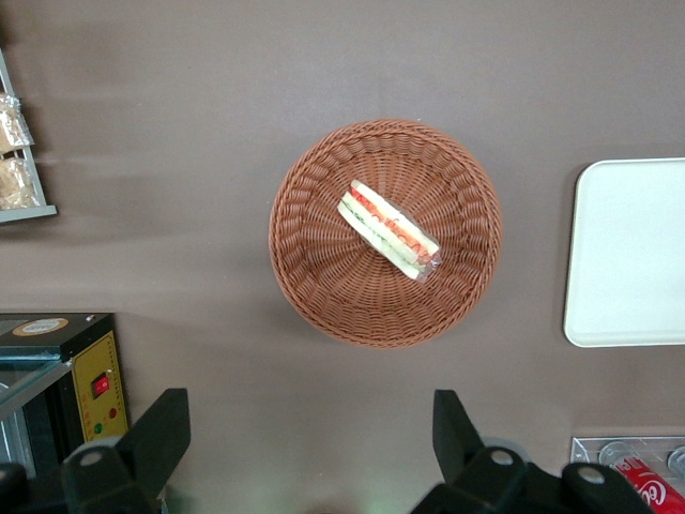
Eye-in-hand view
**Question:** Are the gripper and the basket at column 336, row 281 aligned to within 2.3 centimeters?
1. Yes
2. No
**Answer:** 2.

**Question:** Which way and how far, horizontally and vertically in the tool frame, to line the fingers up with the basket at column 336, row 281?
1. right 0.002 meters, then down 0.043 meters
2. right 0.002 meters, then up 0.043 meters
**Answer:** 1.

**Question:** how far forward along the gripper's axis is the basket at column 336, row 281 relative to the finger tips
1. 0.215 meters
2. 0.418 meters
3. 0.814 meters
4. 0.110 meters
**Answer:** 2.

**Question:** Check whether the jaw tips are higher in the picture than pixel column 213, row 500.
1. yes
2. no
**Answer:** 1.

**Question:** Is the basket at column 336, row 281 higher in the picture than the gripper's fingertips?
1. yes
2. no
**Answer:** 1.

